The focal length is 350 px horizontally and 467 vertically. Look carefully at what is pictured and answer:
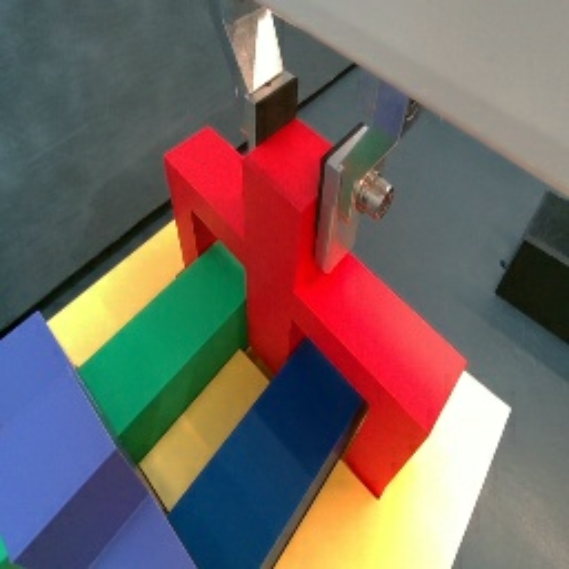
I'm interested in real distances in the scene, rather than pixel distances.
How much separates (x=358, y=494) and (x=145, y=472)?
0.344 ft

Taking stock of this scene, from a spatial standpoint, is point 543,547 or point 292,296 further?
point 543,547

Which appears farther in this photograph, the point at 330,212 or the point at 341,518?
the point at 341,518

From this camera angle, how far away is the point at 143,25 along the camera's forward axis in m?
0.334

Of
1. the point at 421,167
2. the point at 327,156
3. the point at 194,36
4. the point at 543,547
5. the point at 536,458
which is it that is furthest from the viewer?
the point at 421,167

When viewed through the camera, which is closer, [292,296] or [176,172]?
[292,296]

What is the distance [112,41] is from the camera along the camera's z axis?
31.8 centimetres

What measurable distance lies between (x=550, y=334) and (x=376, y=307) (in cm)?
22.6

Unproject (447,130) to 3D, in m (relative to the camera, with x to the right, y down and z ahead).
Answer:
(0.210, -0.145, 0.426)

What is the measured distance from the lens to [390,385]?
12.7cm

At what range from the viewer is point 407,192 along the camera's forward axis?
366mm

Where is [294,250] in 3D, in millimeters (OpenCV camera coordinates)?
(6, -10, 132)

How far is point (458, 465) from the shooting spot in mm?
174

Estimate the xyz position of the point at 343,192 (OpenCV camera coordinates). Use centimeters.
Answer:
(2.1, -2.3, 11.3)

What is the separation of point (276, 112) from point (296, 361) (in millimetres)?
86

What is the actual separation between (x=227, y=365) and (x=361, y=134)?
125mm

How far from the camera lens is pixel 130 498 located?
0.388 feet

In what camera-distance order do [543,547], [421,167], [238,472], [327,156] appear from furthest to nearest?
[421,167], [543,547], [238,472], [327,156]

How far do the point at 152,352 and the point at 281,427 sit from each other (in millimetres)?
70

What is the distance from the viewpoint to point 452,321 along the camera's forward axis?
0.285m

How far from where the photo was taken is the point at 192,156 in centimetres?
18.2

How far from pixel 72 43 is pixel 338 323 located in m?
0.311

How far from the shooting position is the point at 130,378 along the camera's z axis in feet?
0.543
